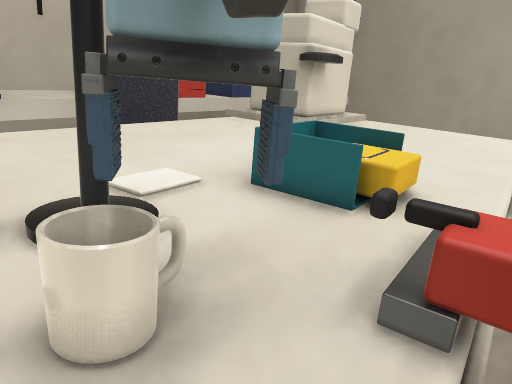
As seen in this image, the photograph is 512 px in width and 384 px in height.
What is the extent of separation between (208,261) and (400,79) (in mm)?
4674

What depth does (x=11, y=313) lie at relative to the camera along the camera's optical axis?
0.871 ft

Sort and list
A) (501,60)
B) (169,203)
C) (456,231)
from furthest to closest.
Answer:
(501,60) > (169,203) > (456,231)

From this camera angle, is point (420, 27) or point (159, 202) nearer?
point (159, 202)

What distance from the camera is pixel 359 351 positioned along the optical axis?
0.840 feet

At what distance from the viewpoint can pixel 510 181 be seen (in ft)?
2.599

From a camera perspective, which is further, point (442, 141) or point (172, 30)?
point (442, 141)

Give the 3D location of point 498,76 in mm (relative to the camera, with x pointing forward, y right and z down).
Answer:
(3959, 2444, -1164)

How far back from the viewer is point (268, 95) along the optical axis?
10.51 inches

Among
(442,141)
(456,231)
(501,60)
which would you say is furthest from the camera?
(501,60)

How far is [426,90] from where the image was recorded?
4364mm

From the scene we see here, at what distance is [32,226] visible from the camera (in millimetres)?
372

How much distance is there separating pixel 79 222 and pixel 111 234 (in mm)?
22

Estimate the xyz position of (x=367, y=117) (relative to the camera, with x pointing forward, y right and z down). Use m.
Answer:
(4.801, 1.363, -0.911)

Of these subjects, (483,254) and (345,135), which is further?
(345,135)

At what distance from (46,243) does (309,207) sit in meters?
0.373

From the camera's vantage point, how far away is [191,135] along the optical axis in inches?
39.86

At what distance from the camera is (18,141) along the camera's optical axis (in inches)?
30.80

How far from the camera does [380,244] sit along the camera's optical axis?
0.428 meters

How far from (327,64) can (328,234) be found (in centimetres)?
114.7

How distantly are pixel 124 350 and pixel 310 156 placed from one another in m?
0.381

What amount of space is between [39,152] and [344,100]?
1255mm

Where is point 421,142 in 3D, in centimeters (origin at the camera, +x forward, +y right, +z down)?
(122.3, 51.6, -15.4)
